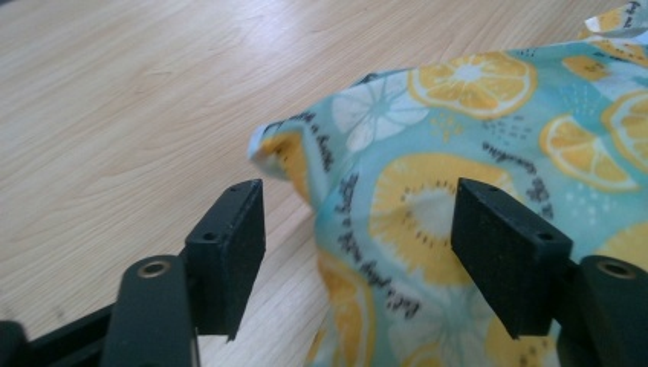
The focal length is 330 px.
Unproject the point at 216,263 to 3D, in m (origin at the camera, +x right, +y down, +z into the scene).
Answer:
(-0.022, 0.017, 0.069)

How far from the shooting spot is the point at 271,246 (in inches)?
7.95

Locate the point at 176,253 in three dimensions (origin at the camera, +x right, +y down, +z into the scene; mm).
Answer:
(-90, 42, 201)

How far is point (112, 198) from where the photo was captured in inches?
8.57

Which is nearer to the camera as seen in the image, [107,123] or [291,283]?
[291,283]

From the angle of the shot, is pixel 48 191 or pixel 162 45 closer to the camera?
pixel 48 191

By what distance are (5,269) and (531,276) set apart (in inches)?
10.53

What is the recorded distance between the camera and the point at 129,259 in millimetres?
199

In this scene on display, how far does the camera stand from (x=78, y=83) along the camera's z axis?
0.266m

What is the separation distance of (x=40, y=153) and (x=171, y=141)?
93 mm

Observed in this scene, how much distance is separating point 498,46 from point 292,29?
17.9cm

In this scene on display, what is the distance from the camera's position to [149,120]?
24.8 cm

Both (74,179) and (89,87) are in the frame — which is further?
(89,87)

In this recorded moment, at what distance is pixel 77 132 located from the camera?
0.797 ft

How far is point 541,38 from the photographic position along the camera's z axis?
0.287m

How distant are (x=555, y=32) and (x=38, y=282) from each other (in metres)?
0.429

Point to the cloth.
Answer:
(457, 161)

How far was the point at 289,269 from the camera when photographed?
196mm
